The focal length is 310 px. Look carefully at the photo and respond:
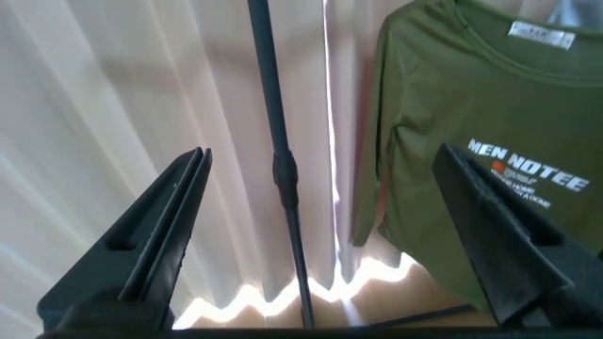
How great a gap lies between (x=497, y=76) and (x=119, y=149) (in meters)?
0.586

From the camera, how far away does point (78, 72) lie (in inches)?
17.77

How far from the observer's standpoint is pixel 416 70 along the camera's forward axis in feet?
1.213

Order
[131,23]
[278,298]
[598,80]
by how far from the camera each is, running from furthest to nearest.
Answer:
1. [278,298]
2. [131,23]
3. [598,80]

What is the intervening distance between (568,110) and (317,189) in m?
0.470

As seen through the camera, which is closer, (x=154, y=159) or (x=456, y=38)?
(x=456, y=38)

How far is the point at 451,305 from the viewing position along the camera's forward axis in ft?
3.224

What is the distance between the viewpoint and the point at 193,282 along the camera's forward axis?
878 mm

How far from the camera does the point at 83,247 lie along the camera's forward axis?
0.691m

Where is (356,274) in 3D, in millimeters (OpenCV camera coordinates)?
(180, 337, 967)

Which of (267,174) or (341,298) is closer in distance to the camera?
(267,174)

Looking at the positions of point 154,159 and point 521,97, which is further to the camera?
point 154,159

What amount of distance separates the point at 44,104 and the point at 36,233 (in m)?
0.325

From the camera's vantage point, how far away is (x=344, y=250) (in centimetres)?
85.6

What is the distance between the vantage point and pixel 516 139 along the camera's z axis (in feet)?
1.209

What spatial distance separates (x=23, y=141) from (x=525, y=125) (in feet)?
2.417

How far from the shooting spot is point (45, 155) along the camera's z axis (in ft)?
1.727

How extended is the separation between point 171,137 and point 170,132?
0.012 meters

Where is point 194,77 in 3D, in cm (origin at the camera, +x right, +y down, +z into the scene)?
(-16.9, -14.6, 49.0)

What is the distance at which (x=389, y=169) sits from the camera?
502mm

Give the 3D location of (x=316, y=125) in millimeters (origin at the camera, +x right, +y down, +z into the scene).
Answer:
(31, -83, 594)

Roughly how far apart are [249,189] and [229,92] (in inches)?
9.00

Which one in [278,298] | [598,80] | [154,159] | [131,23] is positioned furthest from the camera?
[278,298]
